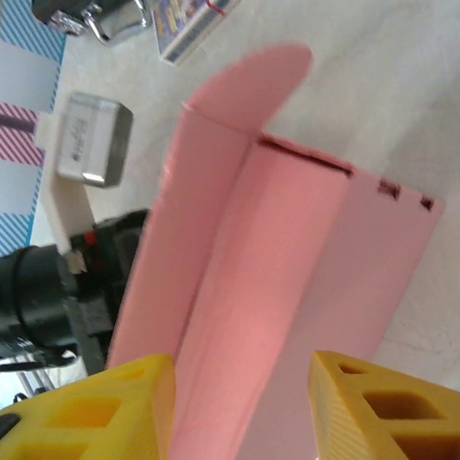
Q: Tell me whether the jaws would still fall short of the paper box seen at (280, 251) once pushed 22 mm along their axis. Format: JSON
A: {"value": true}
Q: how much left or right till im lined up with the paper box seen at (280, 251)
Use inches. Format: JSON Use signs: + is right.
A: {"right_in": 0.5}
